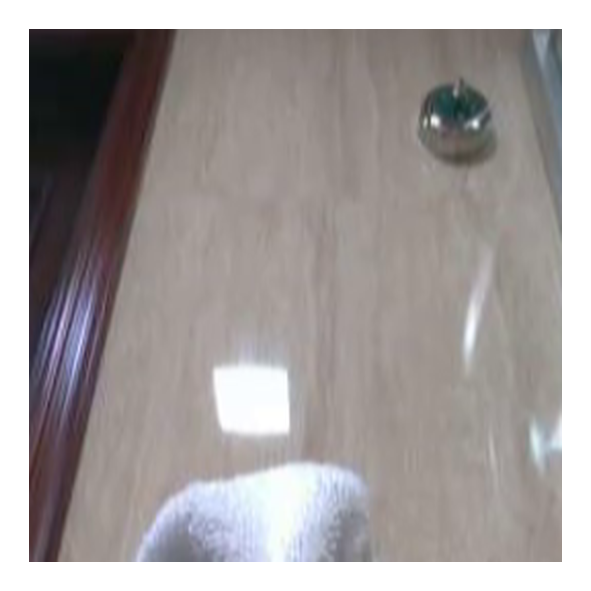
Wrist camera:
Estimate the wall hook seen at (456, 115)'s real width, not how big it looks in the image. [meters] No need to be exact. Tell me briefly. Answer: My estimate is 0.09 meters.
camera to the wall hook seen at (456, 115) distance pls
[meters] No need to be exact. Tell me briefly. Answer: The camera is 0.83 meters from the wall hook seen at (456, 115).
